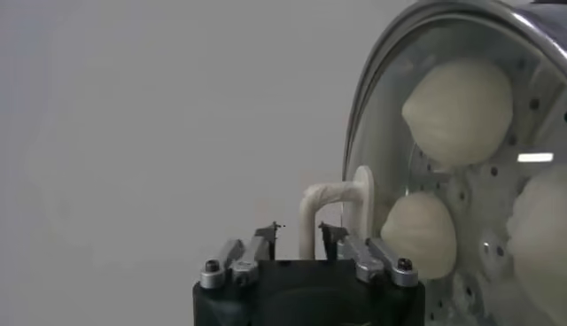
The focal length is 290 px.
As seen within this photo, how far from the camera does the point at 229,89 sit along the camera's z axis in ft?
1.63

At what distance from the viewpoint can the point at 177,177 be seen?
48.1cm

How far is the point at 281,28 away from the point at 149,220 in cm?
39.3

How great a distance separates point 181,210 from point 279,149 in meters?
0.19

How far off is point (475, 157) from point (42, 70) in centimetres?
61.7

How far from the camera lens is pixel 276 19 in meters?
0.51

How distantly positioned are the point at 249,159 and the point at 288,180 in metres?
0.07

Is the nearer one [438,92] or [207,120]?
[438,92]

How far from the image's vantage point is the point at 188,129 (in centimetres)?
48.8

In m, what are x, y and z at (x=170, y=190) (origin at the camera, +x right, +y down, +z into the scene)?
(-0.188, 0.042, 0.478)

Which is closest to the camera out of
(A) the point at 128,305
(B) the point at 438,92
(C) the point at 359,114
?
(B) the point at 438,92

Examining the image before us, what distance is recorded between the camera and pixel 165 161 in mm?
481

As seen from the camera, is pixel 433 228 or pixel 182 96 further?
pixel 182 96

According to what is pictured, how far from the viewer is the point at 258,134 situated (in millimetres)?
498

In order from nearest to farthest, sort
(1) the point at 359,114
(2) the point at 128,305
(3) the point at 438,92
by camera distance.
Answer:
(3) the point at 438,92 → (1) the point at 359,114 → (2) the point at 128,305

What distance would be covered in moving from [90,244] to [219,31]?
0.41m

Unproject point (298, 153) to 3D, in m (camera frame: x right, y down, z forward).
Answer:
(0.023, -0.018, 0.501)

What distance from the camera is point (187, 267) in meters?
0.47

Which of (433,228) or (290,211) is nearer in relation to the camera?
(433,228)

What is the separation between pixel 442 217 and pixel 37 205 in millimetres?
568

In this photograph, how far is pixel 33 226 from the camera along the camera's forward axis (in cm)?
45.6

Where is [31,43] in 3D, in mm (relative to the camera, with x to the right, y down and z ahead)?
(-418, -198, 476)

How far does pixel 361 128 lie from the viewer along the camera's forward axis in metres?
0.28
